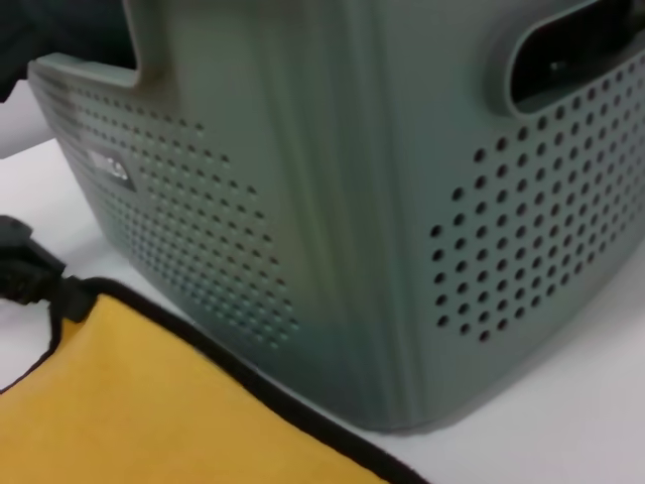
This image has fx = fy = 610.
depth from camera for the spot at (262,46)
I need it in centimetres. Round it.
17 centimetres
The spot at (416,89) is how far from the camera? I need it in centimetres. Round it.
18 centimetres
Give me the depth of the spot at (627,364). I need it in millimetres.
281 millimetres
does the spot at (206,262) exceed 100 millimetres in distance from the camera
yes
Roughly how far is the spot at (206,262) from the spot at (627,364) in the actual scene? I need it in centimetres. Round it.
20 centimetres
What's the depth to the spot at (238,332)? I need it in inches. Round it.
12 inches
